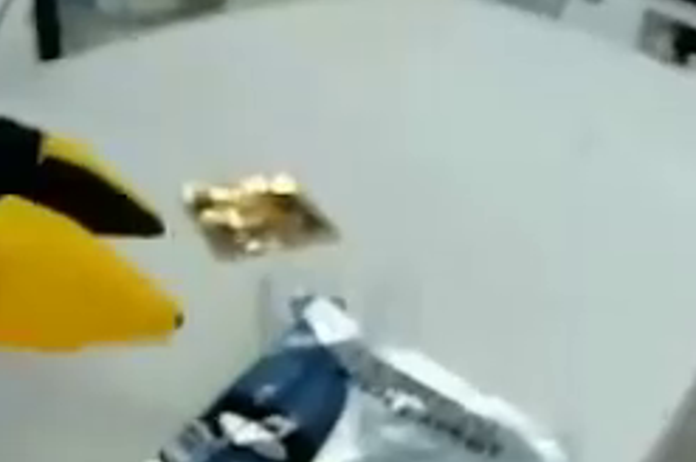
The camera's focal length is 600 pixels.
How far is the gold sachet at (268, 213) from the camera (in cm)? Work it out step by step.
Real size ≈ 6.4 cm
Edge pixels: (196, 225), (316, 206)
Apparent size = √((316 − 196)² + (225 − 206)²) = 121 px
Depth = focal length × real size / apparent size = 600 × 6.4 / 121 = 31.7 cm
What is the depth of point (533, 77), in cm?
55.7
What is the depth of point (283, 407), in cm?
20.4
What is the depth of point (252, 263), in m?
0.271
